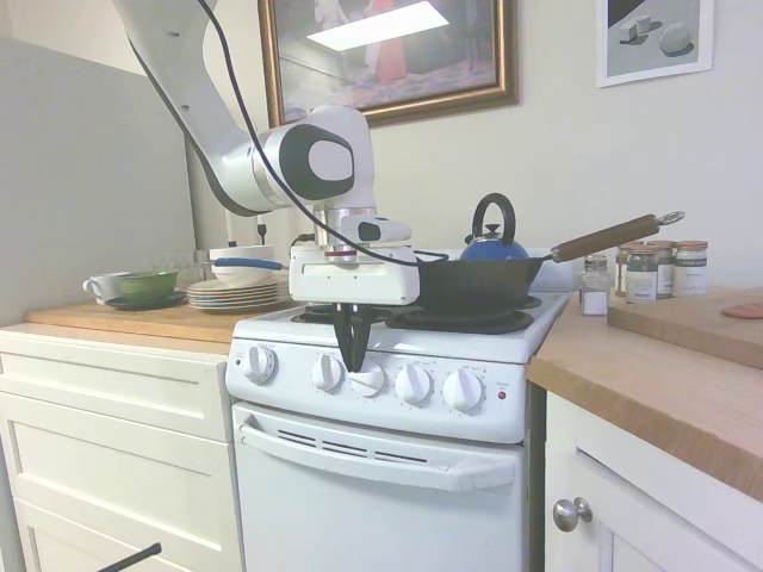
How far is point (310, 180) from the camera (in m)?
0.523
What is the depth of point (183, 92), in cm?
52.4
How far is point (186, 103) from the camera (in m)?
0.531
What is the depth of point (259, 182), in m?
0.541
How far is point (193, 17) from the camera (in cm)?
44.5
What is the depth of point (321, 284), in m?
0.655
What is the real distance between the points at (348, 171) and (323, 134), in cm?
5.3
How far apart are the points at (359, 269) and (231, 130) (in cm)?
23.5
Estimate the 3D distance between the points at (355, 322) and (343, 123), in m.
0.257
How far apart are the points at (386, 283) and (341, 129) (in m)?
0.198
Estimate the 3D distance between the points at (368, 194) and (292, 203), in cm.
11.3
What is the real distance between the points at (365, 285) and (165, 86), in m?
0.321
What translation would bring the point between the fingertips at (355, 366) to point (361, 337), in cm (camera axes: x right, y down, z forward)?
0.9, -4.2, -1.6
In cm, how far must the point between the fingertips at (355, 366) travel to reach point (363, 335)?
4.8
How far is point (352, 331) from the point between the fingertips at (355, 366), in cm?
5.3
